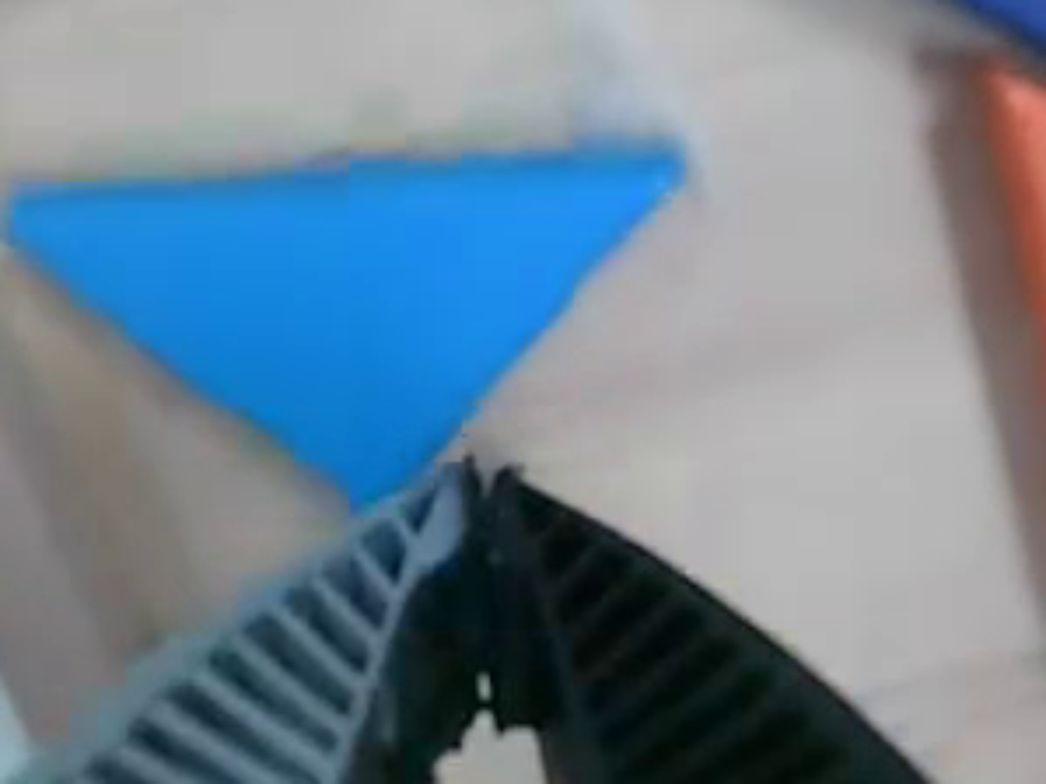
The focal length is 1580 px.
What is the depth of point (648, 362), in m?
0.117
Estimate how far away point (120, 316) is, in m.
0.110
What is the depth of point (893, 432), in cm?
11.7
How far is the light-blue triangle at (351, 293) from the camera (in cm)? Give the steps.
Actual size ≈ 2.4 cm
Edges: (340, 164), (369, 502)
Apparent size = √((369 − 340)² + (502 − 164)²) = 339 px
Distance = focal length × actual size ÷ apparent size = 1580 × 2.4 ÷ 339 = 11.2 cm
